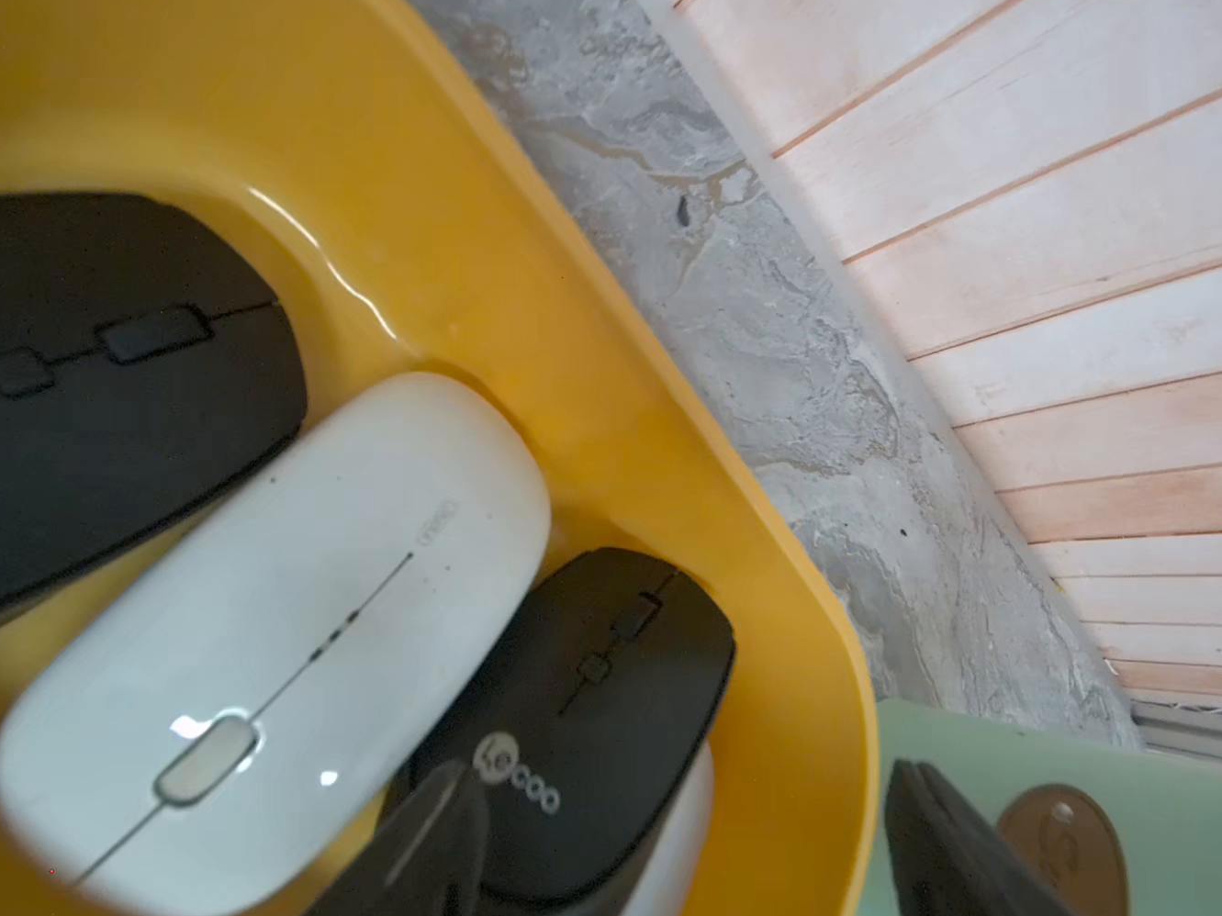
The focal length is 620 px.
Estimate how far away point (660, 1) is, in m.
0.254
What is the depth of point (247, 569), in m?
0.106
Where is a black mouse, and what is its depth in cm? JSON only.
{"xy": [582, 714], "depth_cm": 13.8}
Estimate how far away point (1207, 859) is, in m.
0.177
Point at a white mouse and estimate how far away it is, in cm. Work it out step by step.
Pixel: (240, 702)
Edge pixels: (177, 547), (397, 766)
Span in pixels = √((397 − 177)² + (766 − 547)²) = 310 px
Actual span ≈ 5.3 cm
Depth = focal length × actual span ÷ span in pixels = 620 × 5.3 ÷ 310 = 10.6 cm
